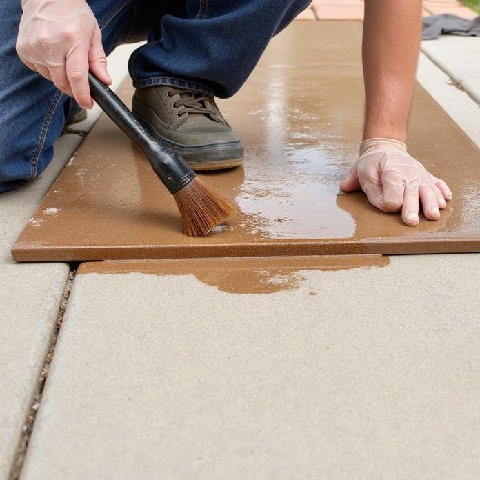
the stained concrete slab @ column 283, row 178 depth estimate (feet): 5.1
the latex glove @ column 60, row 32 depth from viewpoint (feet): 4.5
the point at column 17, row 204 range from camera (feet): 5.0
